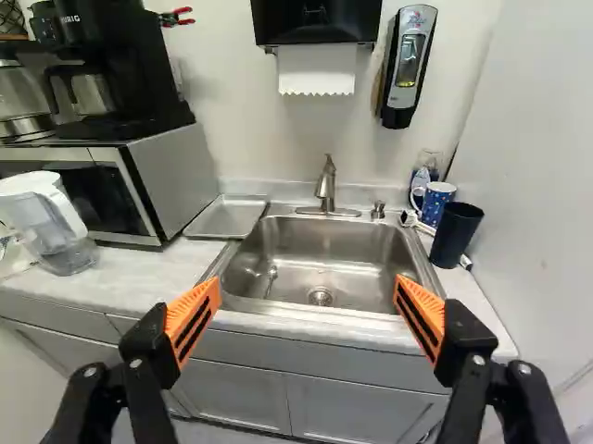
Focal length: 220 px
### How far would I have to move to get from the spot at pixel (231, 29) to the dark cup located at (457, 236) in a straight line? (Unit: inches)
Roughly 35.0 in.

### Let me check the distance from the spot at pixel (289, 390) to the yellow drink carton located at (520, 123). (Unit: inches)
There isn't a yellow drink carton in this view.

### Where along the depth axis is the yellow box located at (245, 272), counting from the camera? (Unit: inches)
I can't see the yellow box here.

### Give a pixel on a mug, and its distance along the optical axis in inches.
(436, 202), 28.3 in

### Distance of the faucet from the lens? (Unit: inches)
Roughly 24.7 in.

